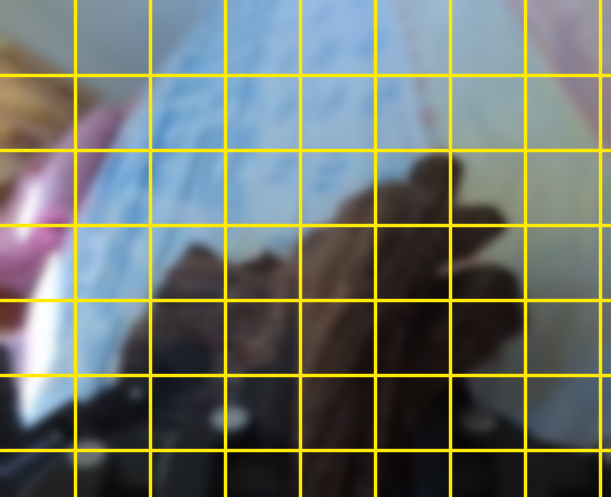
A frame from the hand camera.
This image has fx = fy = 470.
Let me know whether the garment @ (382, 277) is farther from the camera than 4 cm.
Yes.
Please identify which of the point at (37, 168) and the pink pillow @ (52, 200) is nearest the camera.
The pink pillow @ (52, 200).
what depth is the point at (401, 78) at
26.3 cm.
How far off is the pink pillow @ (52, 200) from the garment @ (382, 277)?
131.7 cm.
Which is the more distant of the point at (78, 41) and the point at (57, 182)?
The point at (78, 41).
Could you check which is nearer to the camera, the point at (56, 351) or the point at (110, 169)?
The point at (56, 351).
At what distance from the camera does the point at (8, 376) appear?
20.3 cm.
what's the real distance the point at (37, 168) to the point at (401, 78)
159.8 cm.
